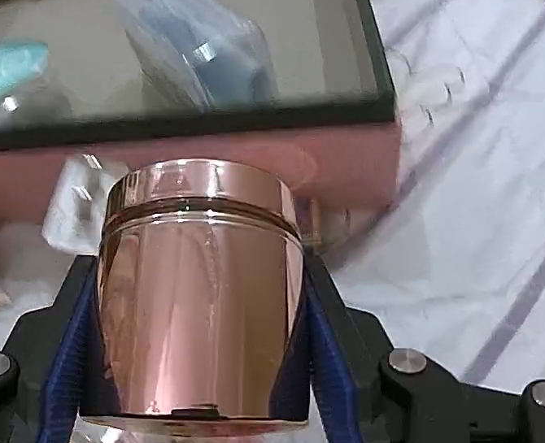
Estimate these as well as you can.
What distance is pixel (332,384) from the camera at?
8.6 cm

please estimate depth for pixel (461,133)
21.4 cm

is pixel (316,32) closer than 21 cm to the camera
no

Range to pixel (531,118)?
21.3 cm

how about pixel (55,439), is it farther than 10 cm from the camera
no

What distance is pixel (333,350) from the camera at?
8.8 cm

